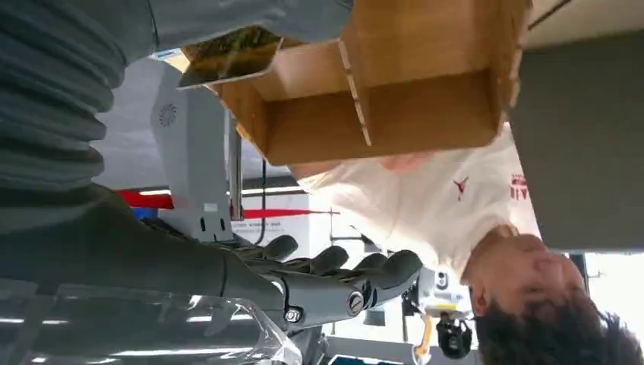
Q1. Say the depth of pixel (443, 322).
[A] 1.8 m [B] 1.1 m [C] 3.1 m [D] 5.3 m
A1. A

